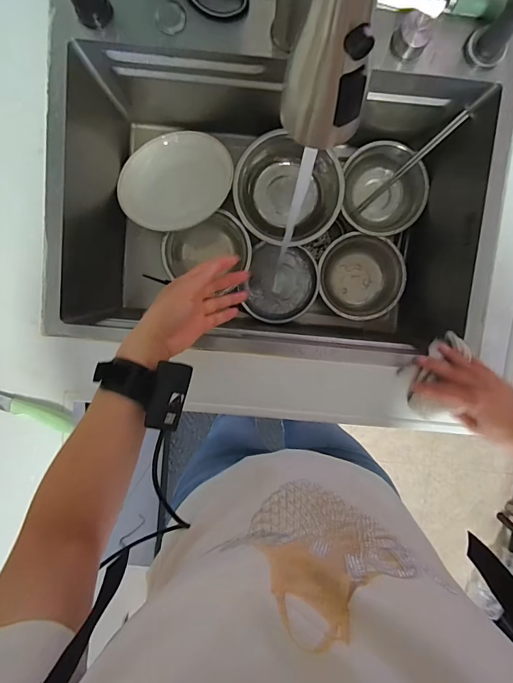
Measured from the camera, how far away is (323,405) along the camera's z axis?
0.590 m

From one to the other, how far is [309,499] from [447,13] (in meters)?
0.598

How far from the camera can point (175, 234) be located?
0.698 metres

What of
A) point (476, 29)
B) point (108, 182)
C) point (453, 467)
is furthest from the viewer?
point (453, 467)

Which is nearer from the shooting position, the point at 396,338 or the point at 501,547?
the point at 396,338

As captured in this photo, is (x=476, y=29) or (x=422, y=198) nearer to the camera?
(x=476, y=29)

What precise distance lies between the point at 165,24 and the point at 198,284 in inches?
13.61

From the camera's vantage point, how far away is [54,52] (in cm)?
48.9

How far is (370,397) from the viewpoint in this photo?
0.560m

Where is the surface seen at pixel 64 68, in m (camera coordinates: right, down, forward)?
(-0.242, -0.344, 0.491)

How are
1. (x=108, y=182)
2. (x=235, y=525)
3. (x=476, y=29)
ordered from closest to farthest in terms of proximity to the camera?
1. (x=235, y=525)
2. (x=476, y=29)
3. (x=108, y=182)

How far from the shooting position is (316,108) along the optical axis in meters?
0.227

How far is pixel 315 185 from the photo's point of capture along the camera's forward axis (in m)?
0.705

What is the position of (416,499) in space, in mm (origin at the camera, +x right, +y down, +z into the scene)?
(610, 605, 1488)

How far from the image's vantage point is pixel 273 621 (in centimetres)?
19.9

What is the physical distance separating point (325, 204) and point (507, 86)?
0.298m

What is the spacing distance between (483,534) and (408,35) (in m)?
1.714

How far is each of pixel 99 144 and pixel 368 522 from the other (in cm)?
62.5

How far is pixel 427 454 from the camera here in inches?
58.97

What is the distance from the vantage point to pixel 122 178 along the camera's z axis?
0.669 meters

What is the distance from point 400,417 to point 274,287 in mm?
326

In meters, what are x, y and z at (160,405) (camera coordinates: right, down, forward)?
(-0.095, 0.063, 0.388)

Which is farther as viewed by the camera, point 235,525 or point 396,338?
point 396,338
